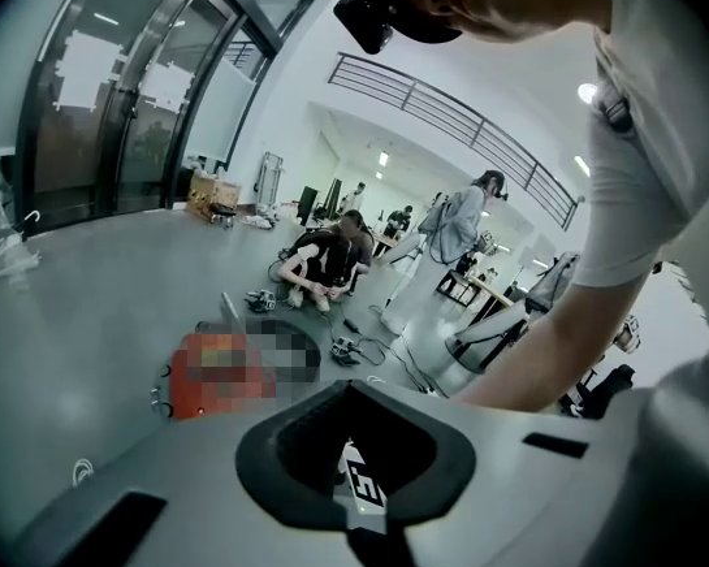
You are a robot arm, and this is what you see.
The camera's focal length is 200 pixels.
Operator: Say how much deeper pixel (385, 125) sits than pixel (269, 130).
a) 56 centimetres
b) 14 centimetres
c) 27 centimetres
Robot: a
Operator: So how far away from us is pixel (341, 135) in this picture?
a) 484 centimetres
b) 233 centimetres
Robot: a
Operator: Quick one: pixel (519, 195) or pixel (441, 388), which is farther out from the camera?
a) pixel (519, 195)
b) pixel (441, 388)
Robot: a
Operator: Estimate the true distance between pixel (519, 195) and pixel (385, 125).
a) 465 centimetres
b) 708 centimetres
c) 305 centimetres
Robot: c
Operator: What's the camera depth reading for pixel (476, 298)?
a) 673 centimetres
b) 445 centimetres
Robot: b
Operator: what is distance of pixel (468, 311) to the camera
a) 129 centimetres
b) 231 centimetres
c) 72 centimetres
d) 413 centimetres
Robot: d
Operator: Checking: how far is pixel (269, 130) from pixel (468, 311)?
a) 306 centimetres
b) 525 centimetres
c) 178 centimetres
d) 900 centimetres
Robot: b
